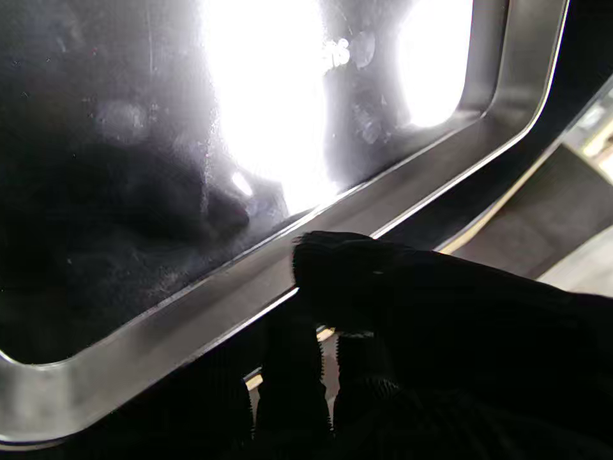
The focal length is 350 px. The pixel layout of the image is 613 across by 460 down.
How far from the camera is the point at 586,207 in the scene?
72.4 centimetres

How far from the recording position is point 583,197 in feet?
2.38

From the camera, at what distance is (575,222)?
0.73 m

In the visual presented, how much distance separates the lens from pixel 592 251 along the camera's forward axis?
718 mm

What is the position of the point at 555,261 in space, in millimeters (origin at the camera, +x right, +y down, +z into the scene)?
(533, 68, 752)

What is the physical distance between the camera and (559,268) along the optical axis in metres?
0.74

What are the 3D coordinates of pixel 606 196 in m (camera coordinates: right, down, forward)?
(0.602, -0.067, 0.704)

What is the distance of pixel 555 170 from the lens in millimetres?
739

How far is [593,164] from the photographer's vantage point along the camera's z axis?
708 millimetres

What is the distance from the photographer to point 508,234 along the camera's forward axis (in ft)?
2.61

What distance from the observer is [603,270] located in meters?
0.71
